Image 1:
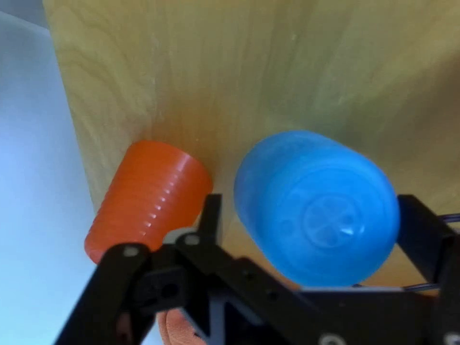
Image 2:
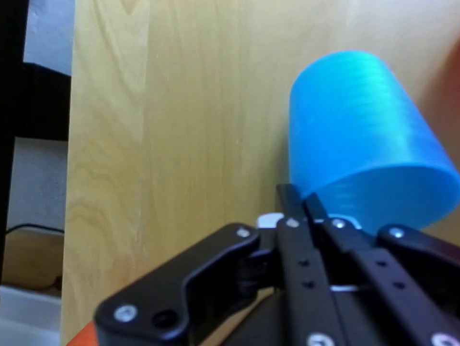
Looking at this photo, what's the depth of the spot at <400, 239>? 0.116 metres
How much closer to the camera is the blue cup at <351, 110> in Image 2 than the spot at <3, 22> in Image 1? 0.856 metres
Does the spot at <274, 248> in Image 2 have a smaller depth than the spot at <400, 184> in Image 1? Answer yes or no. Yes
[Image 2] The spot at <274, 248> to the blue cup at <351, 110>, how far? 0.073 metres
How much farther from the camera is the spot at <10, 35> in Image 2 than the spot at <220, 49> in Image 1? 0.215 metres
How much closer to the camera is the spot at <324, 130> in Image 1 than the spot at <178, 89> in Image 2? 0.044 metres
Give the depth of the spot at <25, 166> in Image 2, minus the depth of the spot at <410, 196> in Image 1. 1.077 metres
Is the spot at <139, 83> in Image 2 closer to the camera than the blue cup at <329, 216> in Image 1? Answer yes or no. No
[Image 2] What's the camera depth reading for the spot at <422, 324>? 0.073 metres
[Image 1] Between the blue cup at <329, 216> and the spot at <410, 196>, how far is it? 0.041 metres
